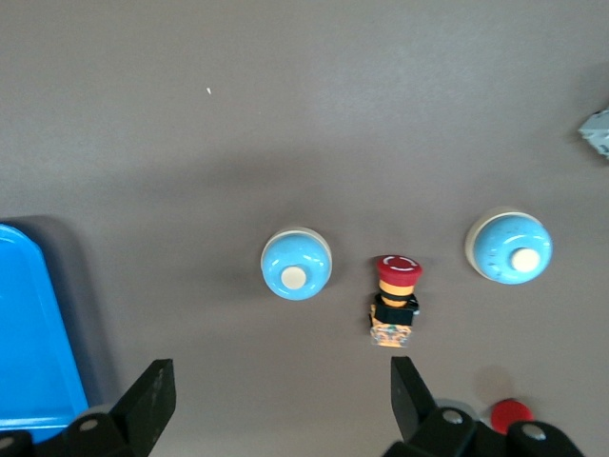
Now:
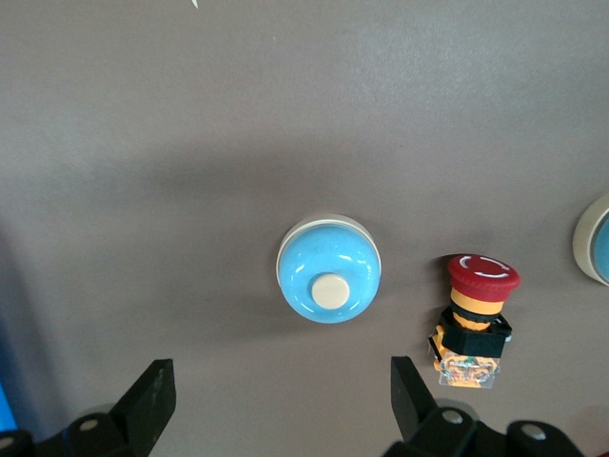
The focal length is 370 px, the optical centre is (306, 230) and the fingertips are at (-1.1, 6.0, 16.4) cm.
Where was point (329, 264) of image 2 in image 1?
[295, 260]
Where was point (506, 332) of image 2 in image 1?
[415, 308]
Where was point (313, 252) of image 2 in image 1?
[284, 252]
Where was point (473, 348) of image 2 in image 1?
[393, 319]
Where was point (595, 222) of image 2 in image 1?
[476, 232]
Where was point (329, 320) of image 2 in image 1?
[293, 297]
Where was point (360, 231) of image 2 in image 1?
[317, 240]
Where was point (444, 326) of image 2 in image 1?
[375, 304]
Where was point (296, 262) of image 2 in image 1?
[273, 258]
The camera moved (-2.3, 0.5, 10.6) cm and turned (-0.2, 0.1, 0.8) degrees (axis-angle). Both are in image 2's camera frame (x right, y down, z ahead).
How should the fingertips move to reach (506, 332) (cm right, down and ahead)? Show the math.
In image 1: (415, 308)
Lens distortion: small
Corrected for the turn = (415, 308) rotated by (0.2, -0.1, -0.8) degrees = (415, 305)
Disparity in x = 415 − 506 = -91 px
Pixels from centre = 415 − 306 = 109 px
Depth = (focal length × move right − pixels from centre × move ahead) / disparity = (370 × (-2.3) − 109 × 10.6) / (-91) = (-851 − 1155.4) / (-91) = -2006.4 / (-91) = 22.0 cm
Right of the camera ≈ 12.0 cm
Down from the camera ≈ 6.2 cm
From the fingertips = (right, down, depth) − fingertips = (12.0, 6.2, 22.0) − (-1.1, 6.0, 16.4) = (13.1, 0.2, 5.6) cm
Between the fingers? no
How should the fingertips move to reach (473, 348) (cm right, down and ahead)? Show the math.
In image 1: (393, 319)
Lens distortion: small
Corrected for the turn = (393, 319) rotated by (0.2, -0.1, -0.8) degrees = (393, 316)
Disparity in x = 393 − 473 = -80 px
Pixels from centre = 393 − 306 = 87 px
Depth = (focal length × move right − pixels from centre × move ahead) / disparity = (370 × (-2.3) − 87 × 10.6) / (-80) = (-851 − 922.2) / (-80) = -1773.2 / (-80) = 22.2 cm
Right of the camera ≈ 10.1 cm
Down from the camera ≈ 7.2 cm
From the fingertips = (right, down, depth) − fingertips = (10.1, 7.2, 22.2) − (-1.1, 6.0, 16.4) = (11.2, 1.2, 5.8) cm
Between the fingers? no
